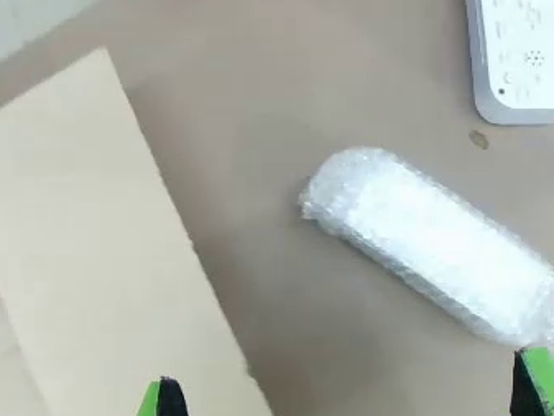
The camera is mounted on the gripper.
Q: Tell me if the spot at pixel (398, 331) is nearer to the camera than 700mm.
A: yep
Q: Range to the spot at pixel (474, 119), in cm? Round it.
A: 42cm
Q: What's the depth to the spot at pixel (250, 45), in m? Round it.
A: 0.44m
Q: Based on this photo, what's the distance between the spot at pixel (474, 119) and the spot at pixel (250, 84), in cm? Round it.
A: 17cm
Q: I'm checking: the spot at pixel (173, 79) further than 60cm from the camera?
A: nope
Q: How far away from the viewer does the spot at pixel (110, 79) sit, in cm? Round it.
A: 32cm
